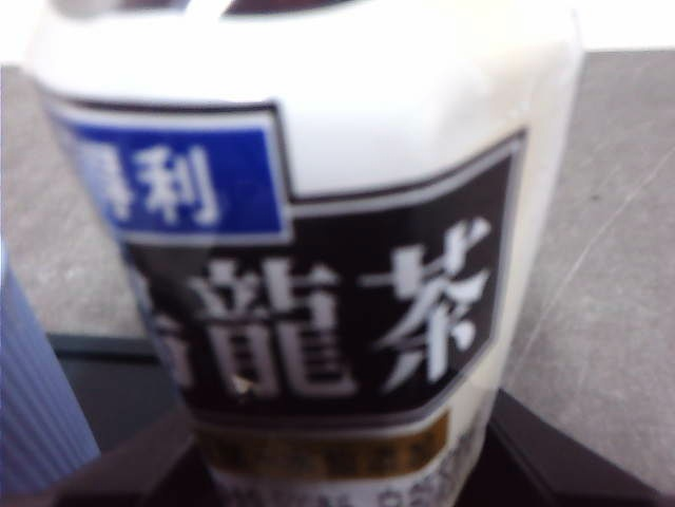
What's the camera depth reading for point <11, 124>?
17.8 inches.
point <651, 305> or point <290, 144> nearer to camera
Point <290, 144>.
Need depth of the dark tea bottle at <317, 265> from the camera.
1.9 inches.
